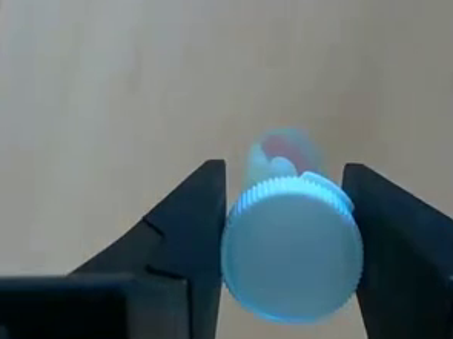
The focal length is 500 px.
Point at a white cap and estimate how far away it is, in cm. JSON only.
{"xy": [290, 244], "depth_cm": 8.9}
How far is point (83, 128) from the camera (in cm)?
23.6
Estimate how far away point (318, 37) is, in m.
0.229
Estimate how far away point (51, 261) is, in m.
0.237
